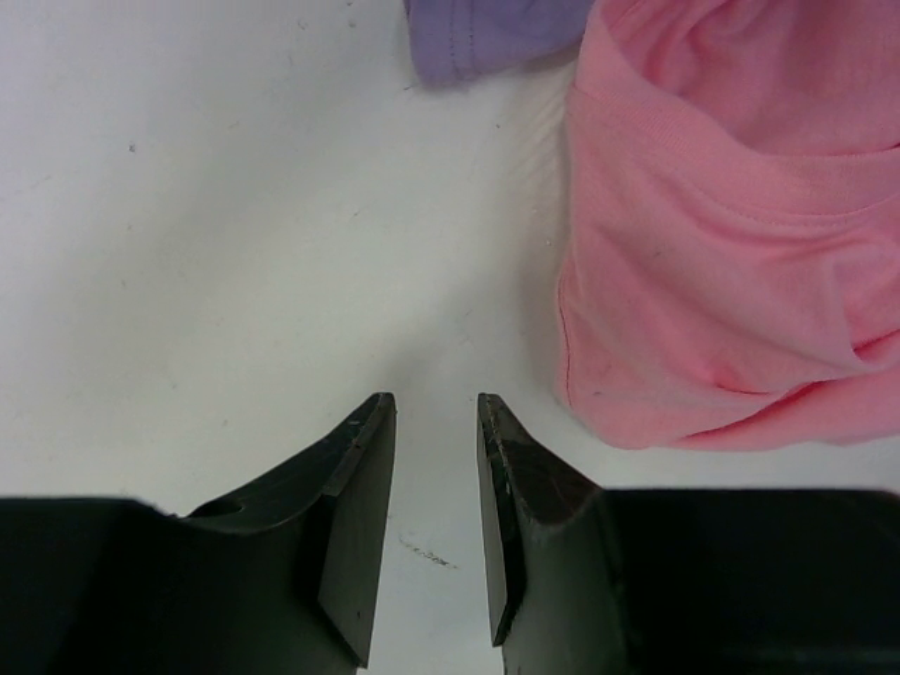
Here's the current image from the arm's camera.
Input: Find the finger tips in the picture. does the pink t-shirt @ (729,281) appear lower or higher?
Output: Higher.
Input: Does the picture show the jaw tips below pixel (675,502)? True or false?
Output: False.
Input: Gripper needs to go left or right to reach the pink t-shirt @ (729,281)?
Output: Right!
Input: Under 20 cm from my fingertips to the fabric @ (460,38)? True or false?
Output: True
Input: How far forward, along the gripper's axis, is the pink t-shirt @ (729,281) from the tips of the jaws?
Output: Roughly 0.020 m.
